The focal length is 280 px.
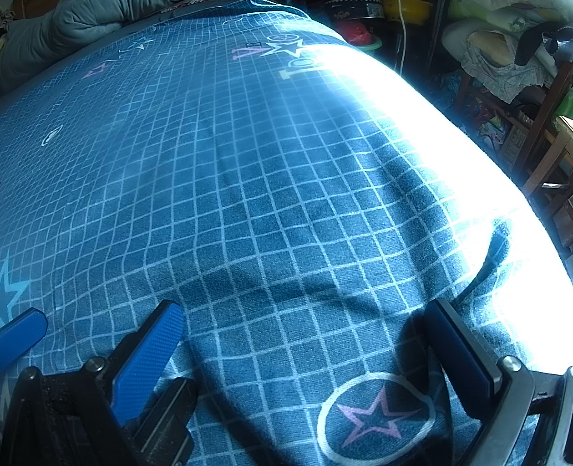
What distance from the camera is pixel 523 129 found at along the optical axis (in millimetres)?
698

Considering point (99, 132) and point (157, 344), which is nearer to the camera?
point (157, 344)

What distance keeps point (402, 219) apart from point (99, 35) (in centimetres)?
117.9

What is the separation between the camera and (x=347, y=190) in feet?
0.467

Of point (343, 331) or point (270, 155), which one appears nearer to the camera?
point (343, 331)

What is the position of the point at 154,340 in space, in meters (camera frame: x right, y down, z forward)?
(-0.047, 0.038, 0.088)

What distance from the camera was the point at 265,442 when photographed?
8.3 centimetres

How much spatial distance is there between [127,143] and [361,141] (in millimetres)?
185

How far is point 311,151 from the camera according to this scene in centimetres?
16.2

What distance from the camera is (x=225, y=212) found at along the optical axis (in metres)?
0.142

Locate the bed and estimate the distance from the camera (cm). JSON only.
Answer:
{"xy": [259, 175], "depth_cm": 15.6}

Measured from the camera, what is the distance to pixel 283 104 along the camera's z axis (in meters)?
0.198

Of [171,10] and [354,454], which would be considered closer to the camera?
[354,454]

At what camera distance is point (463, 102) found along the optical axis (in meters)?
0.918

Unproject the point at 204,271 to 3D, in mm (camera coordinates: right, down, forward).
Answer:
(-37, 17, 122)

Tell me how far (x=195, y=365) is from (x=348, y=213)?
98mm

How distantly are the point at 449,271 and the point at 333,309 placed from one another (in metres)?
0.055

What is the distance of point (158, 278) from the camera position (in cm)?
12.3
